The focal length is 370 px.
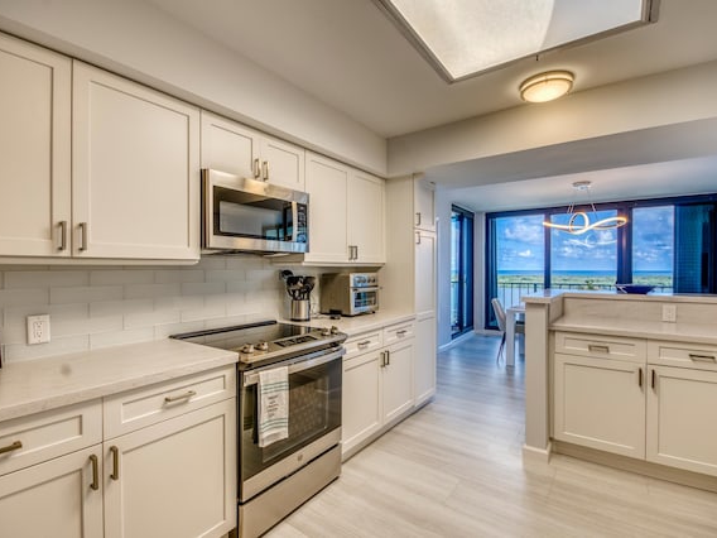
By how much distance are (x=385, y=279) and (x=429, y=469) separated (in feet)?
5.27

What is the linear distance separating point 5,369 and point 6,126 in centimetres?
94

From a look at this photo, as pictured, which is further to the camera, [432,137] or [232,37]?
[432,137]

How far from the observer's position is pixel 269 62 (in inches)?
84.1

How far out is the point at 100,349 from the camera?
178cm

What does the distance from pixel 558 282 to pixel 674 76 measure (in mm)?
5197

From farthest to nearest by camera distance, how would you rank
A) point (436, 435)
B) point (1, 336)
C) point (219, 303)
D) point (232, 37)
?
point (436, 435), point (219, 303), point (232, 37), point (1, 336)

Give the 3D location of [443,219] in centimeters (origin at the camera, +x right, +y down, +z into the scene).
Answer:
(131, -77, 584)

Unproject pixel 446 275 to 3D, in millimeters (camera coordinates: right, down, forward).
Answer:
(1349, 108, 5826)

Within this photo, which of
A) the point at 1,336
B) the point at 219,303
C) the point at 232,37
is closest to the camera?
the point at 1,336

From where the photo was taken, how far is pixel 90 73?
1504 millimetres

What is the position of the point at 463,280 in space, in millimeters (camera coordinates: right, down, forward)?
(1974, 226, 7101)

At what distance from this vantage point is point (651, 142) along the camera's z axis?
8.48 feet

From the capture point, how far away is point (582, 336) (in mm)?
2589

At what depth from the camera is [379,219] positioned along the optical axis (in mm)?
3461

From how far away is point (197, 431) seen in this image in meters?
1.59

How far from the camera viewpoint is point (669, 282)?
244 inches

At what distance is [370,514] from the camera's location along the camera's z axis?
2.03 meters

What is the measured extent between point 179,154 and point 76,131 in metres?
0.44

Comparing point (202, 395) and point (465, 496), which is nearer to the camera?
point (202, 395)

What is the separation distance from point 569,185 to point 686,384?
3.61 m

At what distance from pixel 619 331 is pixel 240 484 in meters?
2.43

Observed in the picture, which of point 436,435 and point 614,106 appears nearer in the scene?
point 614,106
